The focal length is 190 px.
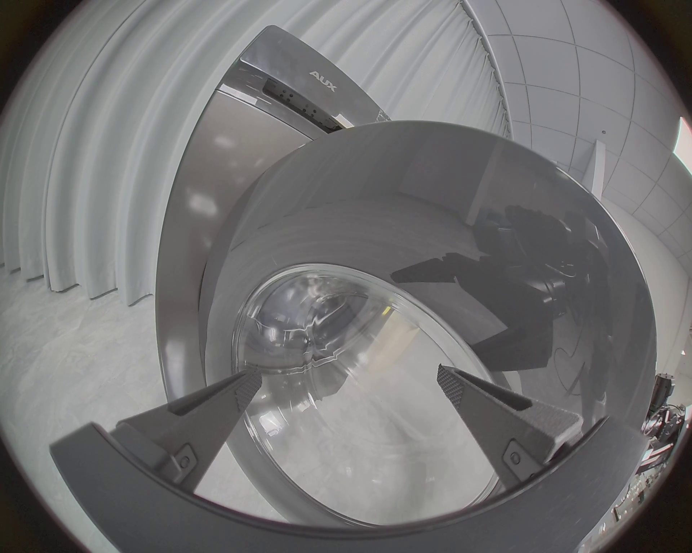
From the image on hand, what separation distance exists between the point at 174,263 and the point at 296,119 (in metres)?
0.251

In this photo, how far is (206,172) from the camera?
0.570ft

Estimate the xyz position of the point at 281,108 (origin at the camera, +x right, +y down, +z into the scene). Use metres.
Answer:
(-0.080, -0.210, 0.178)

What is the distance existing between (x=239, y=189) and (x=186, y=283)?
0.507 feet

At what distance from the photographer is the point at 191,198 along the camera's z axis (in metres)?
0.178

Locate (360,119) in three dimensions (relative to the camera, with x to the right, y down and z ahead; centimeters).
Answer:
(2.2, -23.6, 23.1)

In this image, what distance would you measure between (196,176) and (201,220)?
0.056 meters

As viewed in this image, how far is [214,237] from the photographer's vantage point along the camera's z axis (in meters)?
0.214

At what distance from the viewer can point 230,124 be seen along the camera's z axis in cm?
15.9

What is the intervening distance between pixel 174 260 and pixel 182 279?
0.030 metres

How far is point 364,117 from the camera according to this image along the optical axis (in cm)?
23.3

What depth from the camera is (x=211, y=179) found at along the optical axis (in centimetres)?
18.0

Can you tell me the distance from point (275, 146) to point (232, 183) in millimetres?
72

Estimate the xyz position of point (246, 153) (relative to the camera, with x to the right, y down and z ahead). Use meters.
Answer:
(-0.122, -0.151, 0.188)

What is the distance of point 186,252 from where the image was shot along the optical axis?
202 mm

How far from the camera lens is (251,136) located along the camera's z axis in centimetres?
18.0

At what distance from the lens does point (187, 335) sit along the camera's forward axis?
0.250m

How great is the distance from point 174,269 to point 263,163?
7.37 inches
